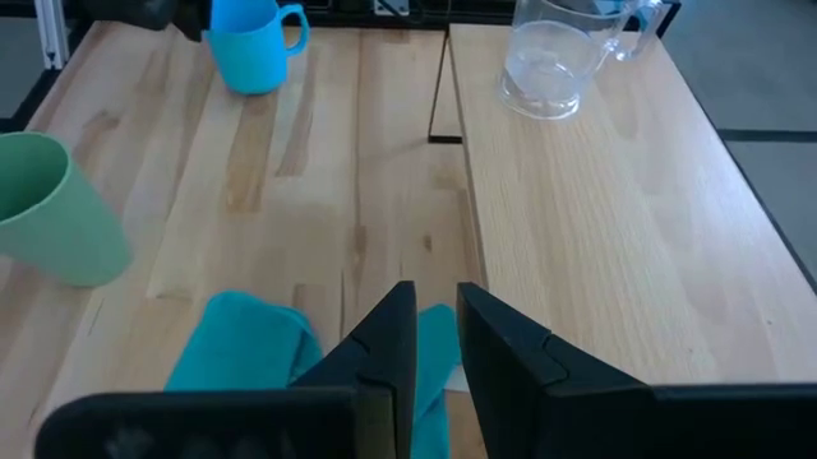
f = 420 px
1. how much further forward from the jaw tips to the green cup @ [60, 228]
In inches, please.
7.3 in more.
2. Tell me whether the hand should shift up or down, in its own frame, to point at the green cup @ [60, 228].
It's down in the gripper's frame.
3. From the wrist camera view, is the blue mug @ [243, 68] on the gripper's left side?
Yes.
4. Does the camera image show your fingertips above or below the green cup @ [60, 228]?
In the camera image, the fingertips are below the green cup @ [60, 228].
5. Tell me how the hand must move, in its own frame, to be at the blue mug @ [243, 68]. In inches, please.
The gripper should go 7.6 in left, 2.4 in up and 15.7 in forward.
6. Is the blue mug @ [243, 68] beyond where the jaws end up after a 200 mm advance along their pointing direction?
Yes.
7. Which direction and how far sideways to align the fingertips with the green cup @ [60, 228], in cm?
Should be 26.3 cm left.
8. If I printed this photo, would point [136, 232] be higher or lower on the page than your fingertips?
In the photo, point [136, 232] appears higher than the fingertips.
